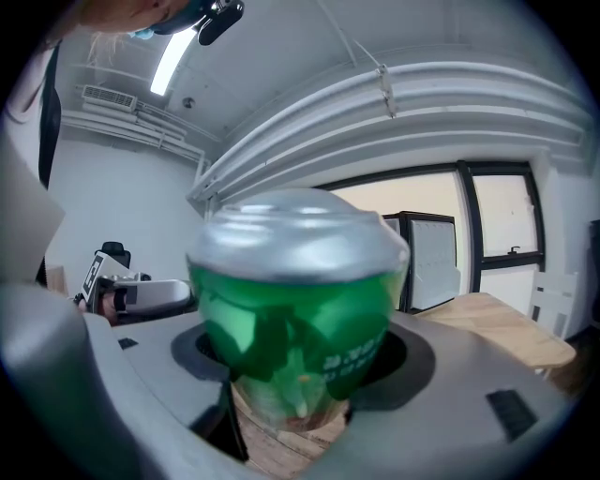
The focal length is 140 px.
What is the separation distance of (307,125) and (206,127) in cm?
243.2

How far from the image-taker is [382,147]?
947mm

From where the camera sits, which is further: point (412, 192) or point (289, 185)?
point (289, 185)

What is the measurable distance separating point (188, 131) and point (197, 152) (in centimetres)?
52.1

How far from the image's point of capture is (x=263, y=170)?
160.8 centimetres

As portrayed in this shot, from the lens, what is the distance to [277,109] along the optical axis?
1.562m

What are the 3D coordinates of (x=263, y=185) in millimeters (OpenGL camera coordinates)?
(-478, 663, -1721)

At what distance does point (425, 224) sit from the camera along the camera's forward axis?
0.526 m

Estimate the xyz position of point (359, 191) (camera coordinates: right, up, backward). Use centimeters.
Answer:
(59.7, 46.4, -135.7)

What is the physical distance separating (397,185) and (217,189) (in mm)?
2372

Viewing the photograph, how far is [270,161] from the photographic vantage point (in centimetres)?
144.5

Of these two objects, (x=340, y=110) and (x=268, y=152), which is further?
(x=268, y=152)

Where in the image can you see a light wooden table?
(497, 331)

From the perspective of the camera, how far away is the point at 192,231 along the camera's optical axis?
2152 mm

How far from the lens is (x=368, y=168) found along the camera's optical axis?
1150mm

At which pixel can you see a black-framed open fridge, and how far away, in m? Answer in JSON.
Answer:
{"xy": [427, 261], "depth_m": 0.510}

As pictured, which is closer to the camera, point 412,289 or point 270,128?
point 412,289

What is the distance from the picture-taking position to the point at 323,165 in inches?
48.93

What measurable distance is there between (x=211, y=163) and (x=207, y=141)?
498mm
